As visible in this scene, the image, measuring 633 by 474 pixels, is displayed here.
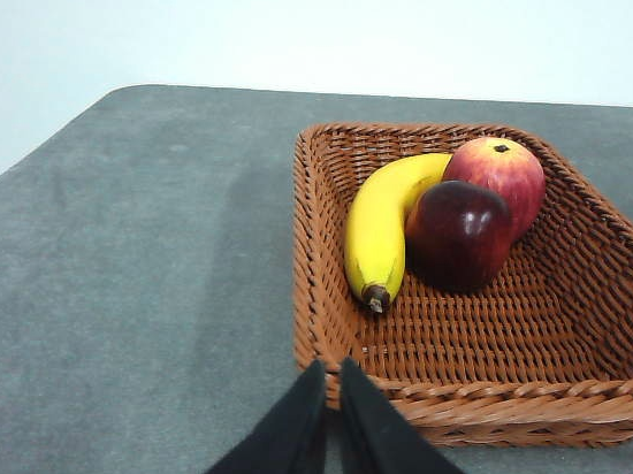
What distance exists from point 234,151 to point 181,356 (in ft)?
0.950

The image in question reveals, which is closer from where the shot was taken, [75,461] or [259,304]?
[75,461]

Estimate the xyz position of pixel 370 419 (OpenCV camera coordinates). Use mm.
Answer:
(9, 32, 91)

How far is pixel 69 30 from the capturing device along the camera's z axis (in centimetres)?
67.1

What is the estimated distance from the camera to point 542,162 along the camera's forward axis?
0.384m

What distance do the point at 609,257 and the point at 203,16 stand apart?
0.556 meters

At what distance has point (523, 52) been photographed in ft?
2.220

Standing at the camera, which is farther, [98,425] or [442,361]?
[442,361]

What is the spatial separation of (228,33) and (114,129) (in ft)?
0.665

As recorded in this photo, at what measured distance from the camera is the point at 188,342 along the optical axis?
0.970 feet

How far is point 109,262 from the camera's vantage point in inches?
14.14

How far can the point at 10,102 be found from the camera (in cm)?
72.1

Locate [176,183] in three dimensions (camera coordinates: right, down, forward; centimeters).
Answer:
(-12.2, -4.7, 46.4)

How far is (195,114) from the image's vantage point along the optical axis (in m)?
0.623

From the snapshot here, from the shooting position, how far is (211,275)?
35.1cm

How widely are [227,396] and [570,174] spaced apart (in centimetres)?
26.6

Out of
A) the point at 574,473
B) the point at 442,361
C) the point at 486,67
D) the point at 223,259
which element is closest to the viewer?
the point at 574,473

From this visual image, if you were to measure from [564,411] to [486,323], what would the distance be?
0.116 meters

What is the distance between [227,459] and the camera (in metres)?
0.080

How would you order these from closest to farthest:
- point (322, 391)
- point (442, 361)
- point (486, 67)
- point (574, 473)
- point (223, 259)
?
1. point (322, 391)
2. point (574, 473)
3. point (442, 361)
4. point (223, 259)
5. point (486, 67)

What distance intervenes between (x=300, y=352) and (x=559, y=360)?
155 mm

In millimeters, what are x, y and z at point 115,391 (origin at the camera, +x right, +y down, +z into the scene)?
(-100, 78, 264)

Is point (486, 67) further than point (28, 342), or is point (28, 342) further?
point (486, 67)
